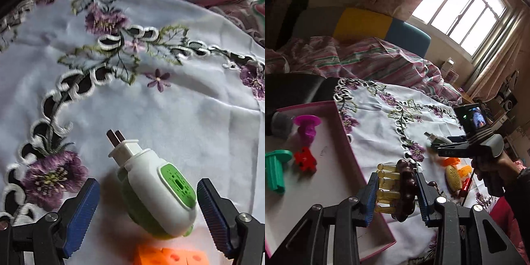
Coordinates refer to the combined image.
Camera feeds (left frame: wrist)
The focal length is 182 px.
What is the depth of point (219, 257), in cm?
13.4
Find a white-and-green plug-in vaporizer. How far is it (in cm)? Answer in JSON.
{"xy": [161, 191], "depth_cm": 10.4}
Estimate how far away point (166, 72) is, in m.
0.196
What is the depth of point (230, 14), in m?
0.280
